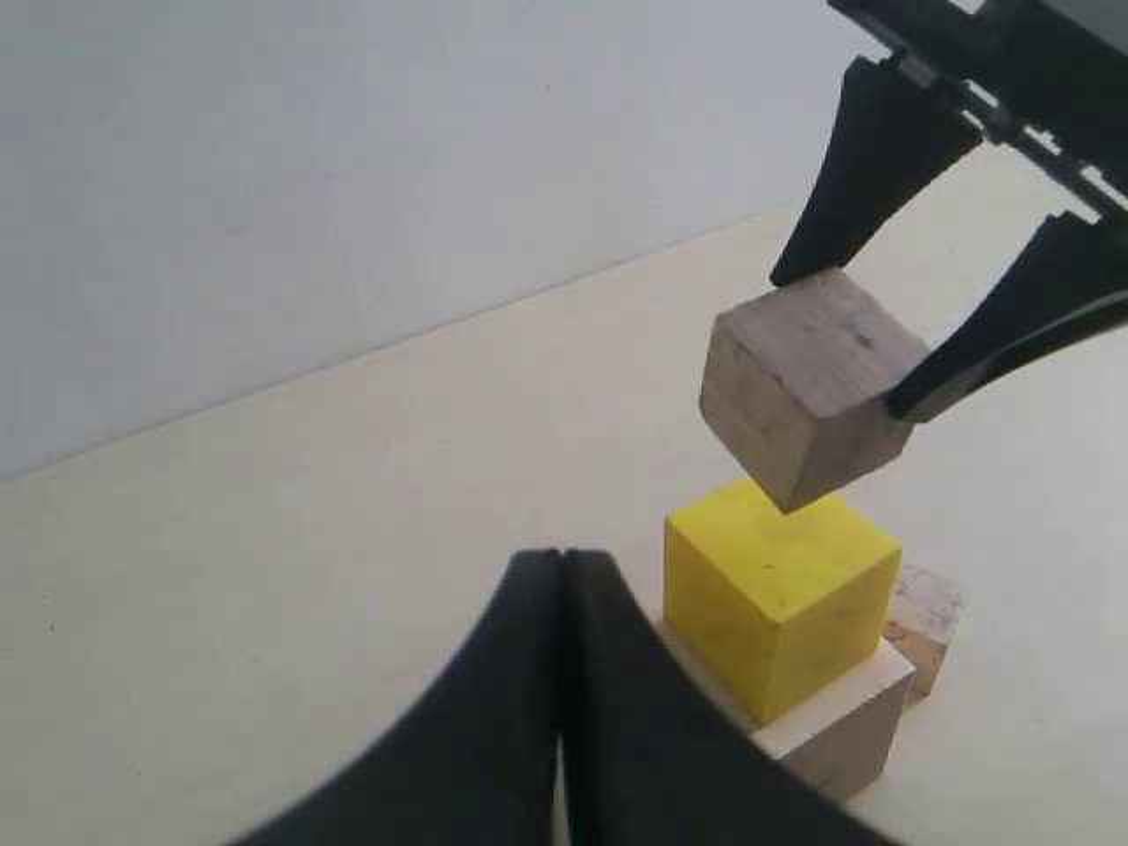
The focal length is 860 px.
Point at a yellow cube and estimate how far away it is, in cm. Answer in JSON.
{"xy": [778, 598], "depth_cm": 29.4}
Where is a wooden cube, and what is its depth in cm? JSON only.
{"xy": [804, 362], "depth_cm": 25.6}
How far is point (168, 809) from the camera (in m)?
0.397
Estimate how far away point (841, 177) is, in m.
0.265
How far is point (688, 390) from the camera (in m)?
0.604
